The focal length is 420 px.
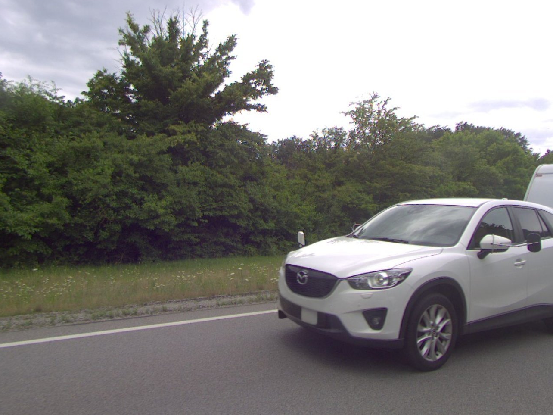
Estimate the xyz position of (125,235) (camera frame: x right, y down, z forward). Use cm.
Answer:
(-534, 95, 1468)

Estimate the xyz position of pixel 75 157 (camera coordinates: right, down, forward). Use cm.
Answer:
(-733, -174, 1495)

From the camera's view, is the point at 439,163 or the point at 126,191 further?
the point at 439,163

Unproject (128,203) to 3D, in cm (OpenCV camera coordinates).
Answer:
(-515, -13, 1443)

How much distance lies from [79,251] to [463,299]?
14001 mm

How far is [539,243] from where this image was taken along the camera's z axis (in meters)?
5.37

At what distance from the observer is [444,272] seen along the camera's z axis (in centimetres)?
487

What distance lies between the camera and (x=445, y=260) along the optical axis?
487 centimetres

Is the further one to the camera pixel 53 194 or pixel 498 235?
pixel 53 194

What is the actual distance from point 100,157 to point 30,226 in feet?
10.4

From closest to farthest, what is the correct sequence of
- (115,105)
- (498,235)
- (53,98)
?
(498,235) < (53,98) < (115,105)

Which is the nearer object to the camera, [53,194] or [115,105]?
[53,194]

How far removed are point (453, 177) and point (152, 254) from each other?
23.6 meters

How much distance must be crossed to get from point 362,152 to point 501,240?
2166 cm

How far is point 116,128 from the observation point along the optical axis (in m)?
19.0

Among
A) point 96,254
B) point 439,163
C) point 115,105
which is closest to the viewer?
point 96,254

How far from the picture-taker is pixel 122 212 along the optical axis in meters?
14.2

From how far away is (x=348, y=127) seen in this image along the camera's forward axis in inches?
1089

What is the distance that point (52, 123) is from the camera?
56.1 ft

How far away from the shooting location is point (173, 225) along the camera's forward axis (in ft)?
50.8

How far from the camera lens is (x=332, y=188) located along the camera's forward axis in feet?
85.0

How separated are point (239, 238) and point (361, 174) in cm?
1001

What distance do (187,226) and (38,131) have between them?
21.5ft
